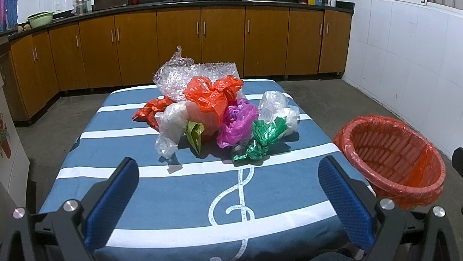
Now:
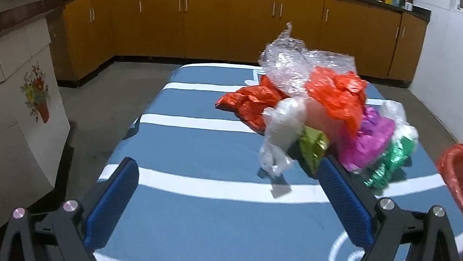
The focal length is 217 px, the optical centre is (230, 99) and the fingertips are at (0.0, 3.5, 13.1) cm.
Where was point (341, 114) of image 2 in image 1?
[207, 108]
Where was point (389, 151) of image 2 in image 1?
[258, 130]
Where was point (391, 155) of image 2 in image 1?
[263, 132]
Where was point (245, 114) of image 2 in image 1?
[152, 121]
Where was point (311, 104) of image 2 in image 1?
[190, 105]
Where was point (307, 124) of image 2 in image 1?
[190, 120]
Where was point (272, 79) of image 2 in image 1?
[164, 92]
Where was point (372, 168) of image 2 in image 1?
[246, 144]
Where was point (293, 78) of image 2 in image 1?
[181, 88]
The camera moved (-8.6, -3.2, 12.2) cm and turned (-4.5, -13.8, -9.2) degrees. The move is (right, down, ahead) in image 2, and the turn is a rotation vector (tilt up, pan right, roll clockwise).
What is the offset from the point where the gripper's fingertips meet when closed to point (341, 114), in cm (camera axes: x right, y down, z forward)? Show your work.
In image 1: (207, 108)
Lens distortion: too large to triangulate
Depth by eye ≈ 23.8 cm
Right of the camera ≈ 13.5 cm
Down from the camera ≈ 1.8 cm
From the fingertips = (right, down, depth) - fingertips = (13.5, 1.8, 23.8) - (0.0, 3.5, 13.1) = (13.5, -1.7, 10.7) cm
Is that point where the fingertips would close? no
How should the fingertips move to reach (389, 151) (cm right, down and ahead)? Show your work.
In image 1: (258, 130)
Lens distortion: too large to triangulate
Depth by eye ≈ 22.7 cm
Right of the camera ≈ 21.3 cm
Down from the camera ≈ 6.9 cm
From the fingertips = (right, down, depth) - fingertips = (21.3, 6.9, 22.7) - (0.0, 3.5, 13.1) = (21.3, 3.4, 9.6) cm
Is that point where the fingertips would close? no
